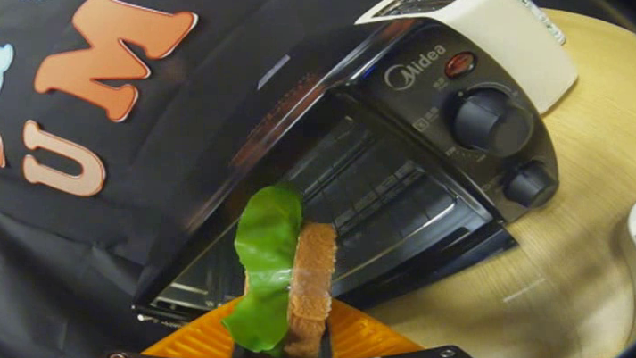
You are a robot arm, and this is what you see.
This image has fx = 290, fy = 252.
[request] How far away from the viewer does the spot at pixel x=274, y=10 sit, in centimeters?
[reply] It's roughly 51.6 centimeters from the lens.
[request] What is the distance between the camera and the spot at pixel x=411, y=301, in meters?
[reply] It's 0.221 meters away.
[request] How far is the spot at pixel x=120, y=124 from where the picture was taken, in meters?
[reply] I'd say 0.610 meters.
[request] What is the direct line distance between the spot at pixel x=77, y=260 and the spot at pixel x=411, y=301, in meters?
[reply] Roughly 1.233 meters.
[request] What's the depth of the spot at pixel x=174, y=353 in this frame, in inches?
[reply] 2.8 inches from the camera.
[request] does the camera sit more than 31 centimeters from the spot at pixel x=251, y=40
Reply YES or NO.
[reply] YES.
